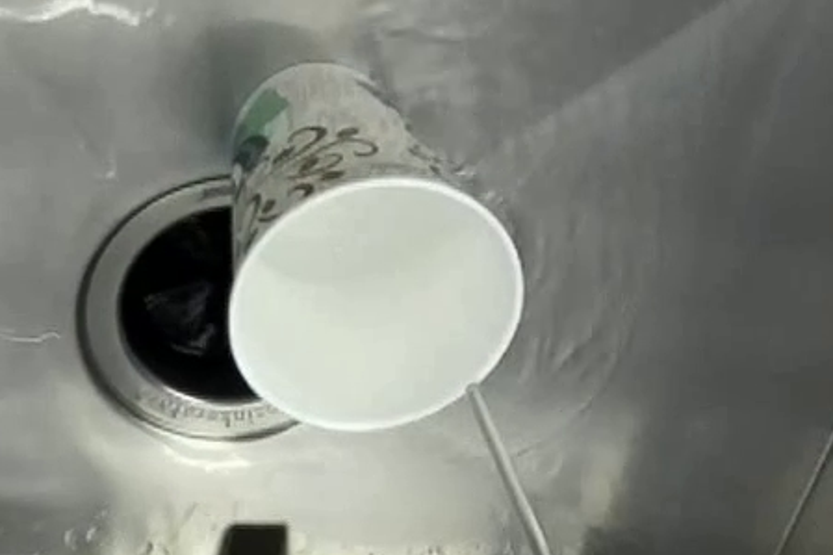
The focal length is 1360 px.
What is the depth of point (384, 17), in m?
0.46
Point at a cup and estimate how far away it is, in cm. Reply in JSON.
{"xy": [379, 271], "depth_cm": 39.5}
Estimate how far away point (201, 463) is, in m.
0.56
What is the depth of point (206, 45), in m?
0.46
